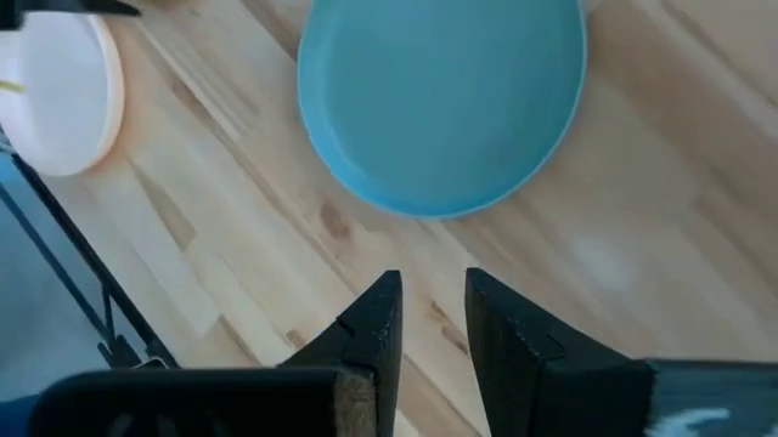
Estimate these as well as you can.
**What distance separates the teal plate located at 444,98 from the camera?**
around 264 mm

**how far left right up down to get on the teal plate located at 444,98**
right 21 mm, up 39 mm

